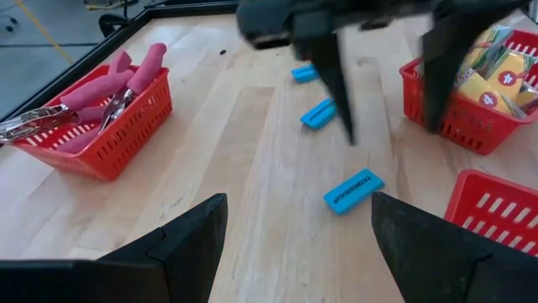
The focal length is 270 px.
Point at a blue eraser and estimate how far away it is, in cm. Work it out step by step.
Position in the image: (350, 193)
Edges: (346, 180), (360, 200)
Apparent size = √((360 - 346)² + (200 - 180)²) = 24 px
True size ≈ 2.1 cm
Depth = focal length · true size / apparent size = 270 · 2.1 / 24 = 23.6 cm
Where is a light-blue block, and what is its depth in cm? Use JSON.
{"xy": [305, 74], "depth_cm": 36.8}
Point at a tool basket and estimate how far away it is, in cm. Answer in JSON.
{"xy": [99, 162], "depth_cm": 26.5}
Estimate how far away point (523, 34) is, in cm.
28.3
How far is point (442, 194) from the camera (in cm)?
23.0
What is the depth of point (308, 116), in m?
0.305
